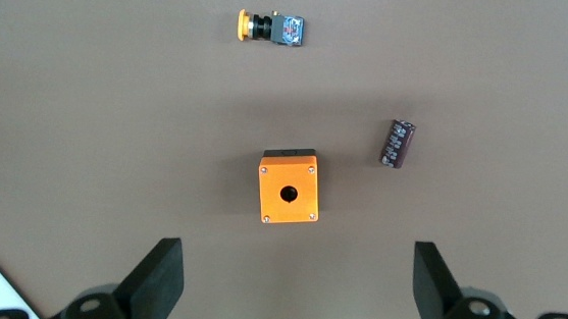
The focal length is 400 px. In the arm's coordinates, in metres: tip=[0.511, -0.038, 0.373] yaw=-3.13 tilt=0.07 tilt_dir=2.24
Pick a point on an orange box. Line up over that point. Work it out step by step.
Orange box: pixel (288, 171)
Spot straight below the gripper: (304, 103)
Gap right in the picture ~ -0.022 m
Gap up in the picture ~ -0.075 m
Picture right, in the arm's axes = (cos(yaw), sin(yaw)) = (cos(-3.13), sin(-3.13)) = (-1.000, -0.012)
Picture up, in the arm's axes = (-sin(yaw), cos(yaw)) = (0.012, -1.000)
Move = gap right * picture right + gap up * picture up = -0.022 * (-1.000, -0.012) + (-0.075) * (0.012, -1.000) = (0.021, 0.075) m
New position = tip + move = (0.511, -0.038) + (0.021, 0.075) = (0.532, 0.037) m
Distance to move = sqrt(0.021**2 + 0.075**2) = 0.078 m
Lined up before moving (within 0.02 m)? 0.078 >= 0.02, so no
